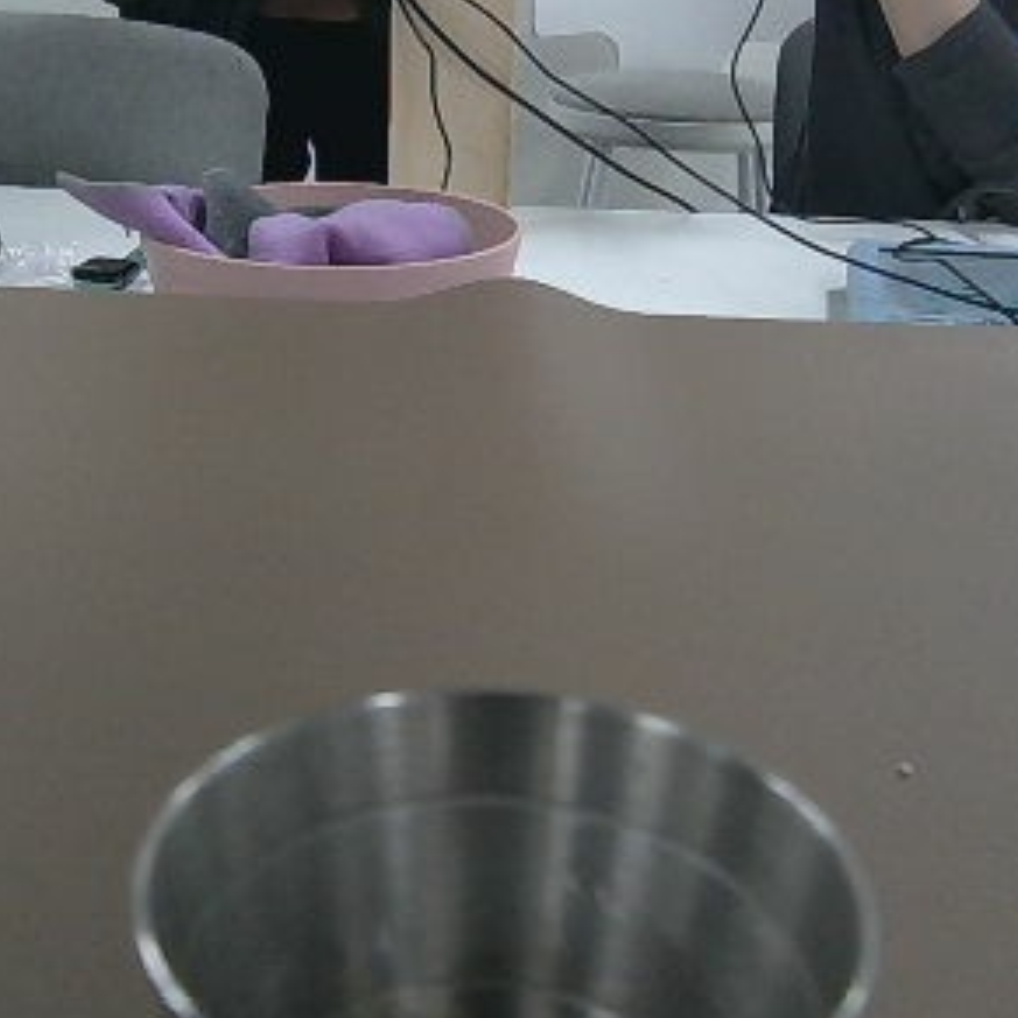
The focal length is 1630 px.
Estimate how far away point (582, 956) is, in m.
0.125
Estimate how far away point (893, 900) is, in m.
0.293
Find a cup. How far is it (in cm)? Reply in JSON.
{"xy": [470, 939], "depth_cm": 12.7}
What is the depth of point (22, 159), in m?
1.404
